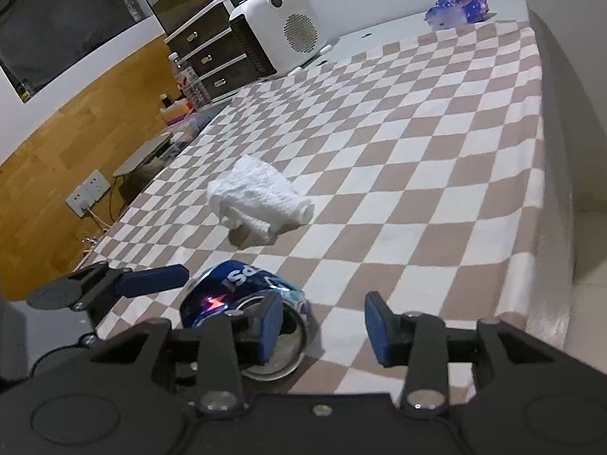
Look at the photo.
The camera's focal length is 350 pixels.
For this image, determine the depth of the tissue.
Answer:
Approximately 331 millimeters
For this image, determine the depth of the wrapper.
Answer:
Approximately 539 millimeters
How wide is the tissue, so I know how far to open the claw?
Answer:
Approximately 92 millimeters
